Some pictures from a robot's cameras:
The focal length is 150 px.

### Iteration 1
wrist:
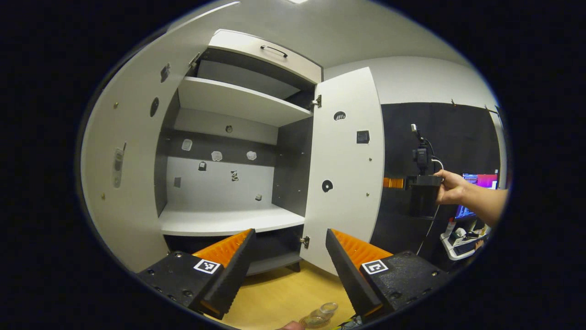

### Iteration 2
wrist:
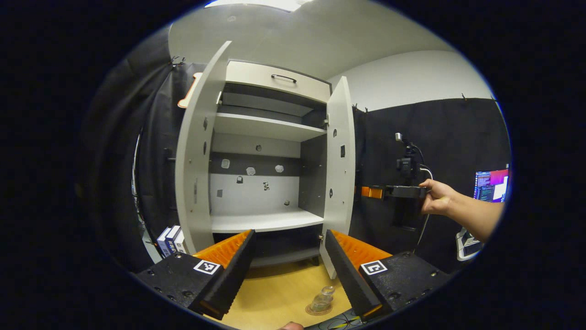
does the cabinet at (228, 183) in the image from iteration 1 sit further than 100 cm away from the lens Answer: No.
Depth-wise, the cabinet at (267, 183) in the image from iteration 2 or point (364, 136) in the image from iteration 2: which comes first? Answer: cabinet at (267, 183) in the image from iteration 2
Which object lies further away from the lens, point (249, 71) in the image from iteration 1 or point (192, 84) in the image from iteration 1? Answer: point (249, 71) in the image from iteration 1
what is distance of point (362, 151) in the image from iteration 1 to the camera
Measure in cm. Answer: 34.9
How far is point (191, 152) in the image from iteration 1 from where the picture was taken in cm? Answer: 46.0
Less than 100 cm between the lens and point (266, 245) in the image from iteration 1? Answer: Yes.
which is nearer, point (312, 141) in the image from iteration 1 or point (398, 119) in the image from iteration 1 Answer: point (312, 141) in the image from iteration 1
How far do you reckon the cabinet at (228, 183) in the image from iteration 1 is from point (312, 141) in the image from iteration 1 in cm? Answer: 38.5
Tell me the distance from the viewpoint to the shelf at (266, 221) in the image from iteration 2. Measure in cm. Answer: 55.8
